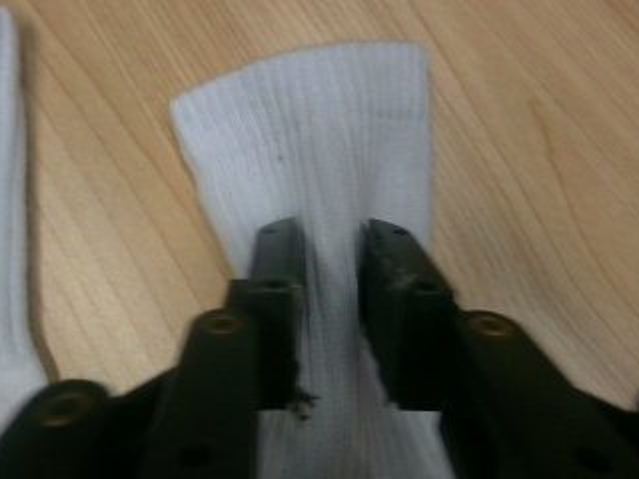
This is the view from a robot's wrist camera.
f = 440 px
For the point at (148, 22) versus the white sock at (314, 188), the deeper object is the point at (148, 22).
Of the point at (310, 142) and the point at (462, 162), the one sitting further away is the point at (462, 162).
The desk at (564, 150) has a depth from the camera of 0.127m.
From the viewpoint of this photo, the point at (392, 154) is 0.104m away.
